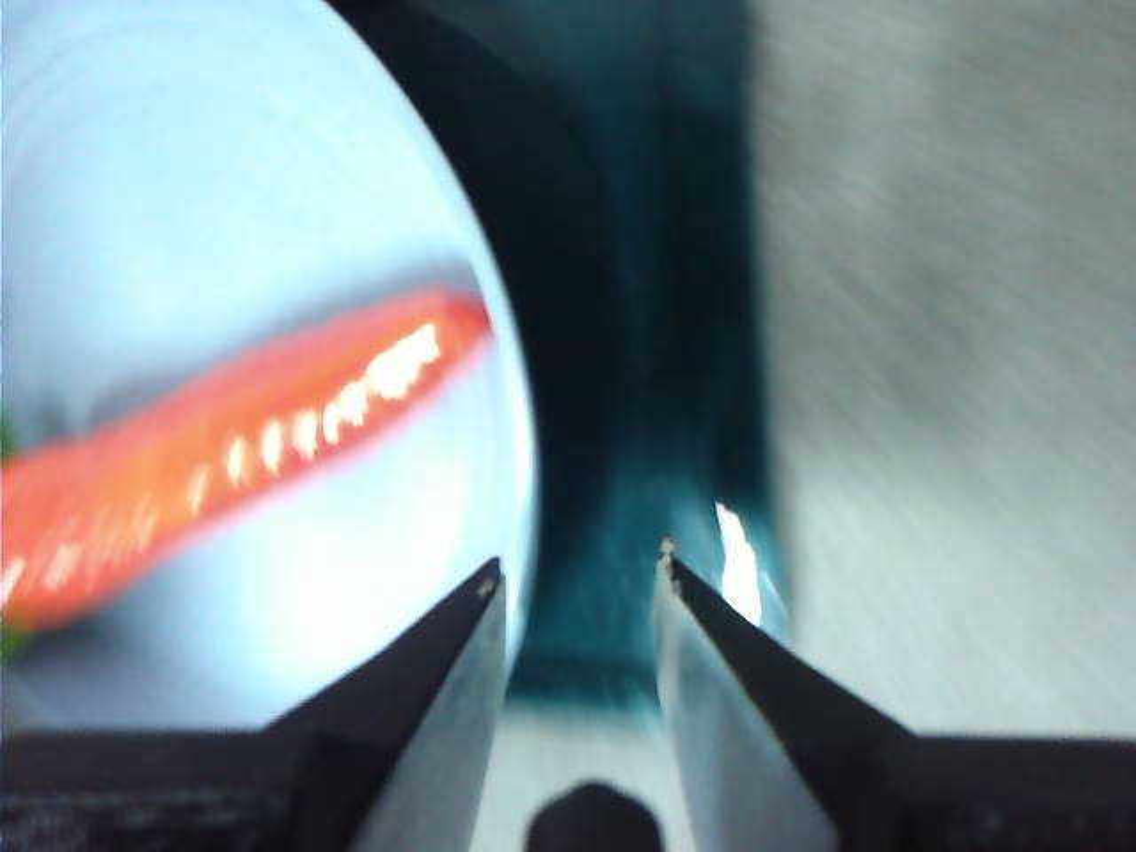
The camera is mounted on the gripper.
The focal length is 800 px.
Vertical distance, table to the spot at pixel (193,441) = 0.027 m
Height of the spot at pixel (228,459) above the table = 0.025 m
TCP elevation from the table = 0.039 m
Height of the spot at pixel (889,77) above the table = 0.000 m
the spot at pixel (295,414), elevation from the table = 0.025 m
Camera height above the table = 0.144 m
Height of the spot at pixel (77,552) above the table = 0.031 m
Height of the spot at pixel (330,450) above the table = 0.022 m
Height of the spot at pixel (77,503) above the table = 0.032 m
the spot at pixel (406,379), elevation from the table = 0.023 m
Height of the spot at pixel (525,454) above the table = 0.019 m
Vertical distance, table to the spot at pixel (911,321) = 0.000 m
